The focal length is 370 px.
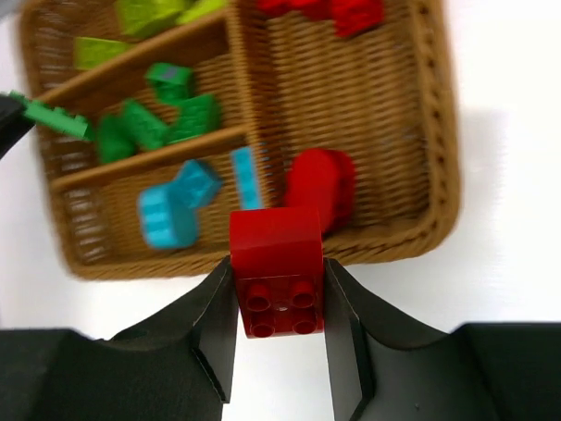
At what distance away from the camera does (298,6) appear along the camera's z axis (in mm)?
251

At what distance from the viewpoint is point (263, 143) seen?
0.262 meters

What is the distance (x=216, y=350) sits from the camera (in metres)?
0.090

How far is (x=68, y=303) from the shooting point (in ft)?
1.657

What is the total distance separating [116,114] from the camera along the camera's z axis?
400 millimetres

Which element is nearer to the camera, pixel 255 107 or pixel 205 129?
pixel 255 107

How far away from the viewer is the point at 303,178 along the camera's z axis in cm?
25.7

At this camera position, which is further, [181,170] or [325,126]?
[181,170]

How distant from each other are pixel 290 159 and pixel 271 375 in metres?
0.207

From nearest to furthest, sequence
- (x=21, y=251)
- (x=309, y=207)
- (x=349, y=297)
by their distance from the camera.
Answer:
(x=349, y=297) < (x=309, y=207) < (x=21, y=251)

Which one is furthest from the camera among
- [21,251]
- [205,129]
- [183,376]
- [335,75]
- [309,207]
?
[21,251]

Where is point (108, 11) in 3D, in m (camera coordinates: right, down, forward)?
(-0.178, -0.207, 0.378)

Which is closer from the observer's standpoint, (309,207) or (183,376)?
(183,376)

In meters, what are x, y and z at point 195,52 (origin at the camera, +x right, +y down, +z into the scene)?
(-0.073, -0.136, 0.313)

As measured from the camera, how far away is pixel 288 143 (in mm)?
292

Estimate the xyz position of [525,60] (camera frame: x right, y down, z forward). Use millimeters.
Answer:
(152, -93, 220)

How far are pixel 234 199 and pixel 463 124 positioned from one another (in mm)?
195

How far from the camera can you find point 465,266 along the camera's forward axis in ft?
0.828

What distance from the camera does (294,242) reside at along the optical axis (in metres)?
0.120

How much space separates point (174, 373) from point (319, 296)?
3.09 inches

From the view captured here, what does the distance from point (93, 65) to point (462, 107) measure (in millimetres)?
348

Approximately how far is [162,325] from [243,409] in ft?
1.120

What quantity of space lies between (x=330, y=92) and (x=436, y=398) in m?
0.258
